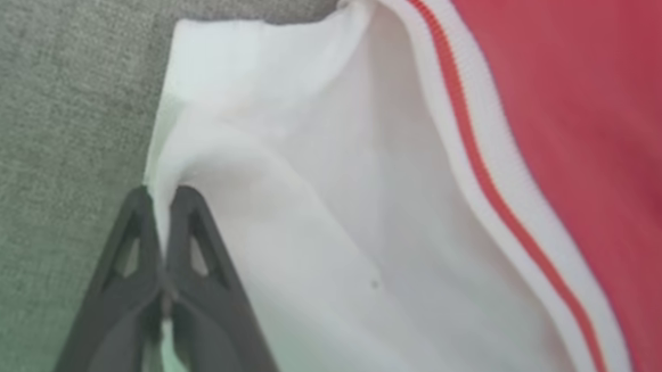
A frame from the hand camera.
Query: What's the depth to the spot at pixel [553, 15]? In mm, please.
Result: About 146 millimeters.
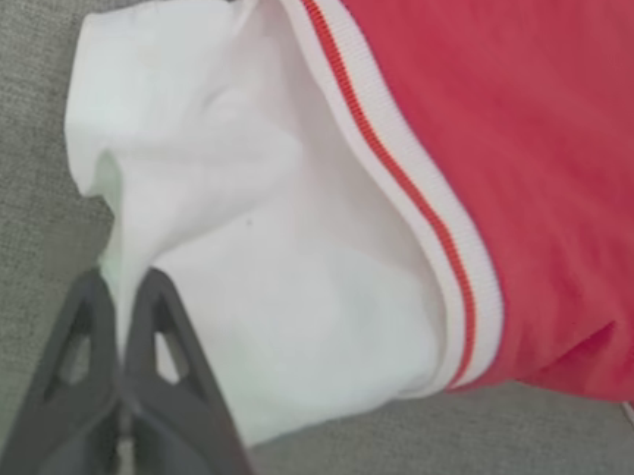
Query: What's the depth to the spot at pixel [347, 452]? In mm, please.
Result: About 199 millimeters.
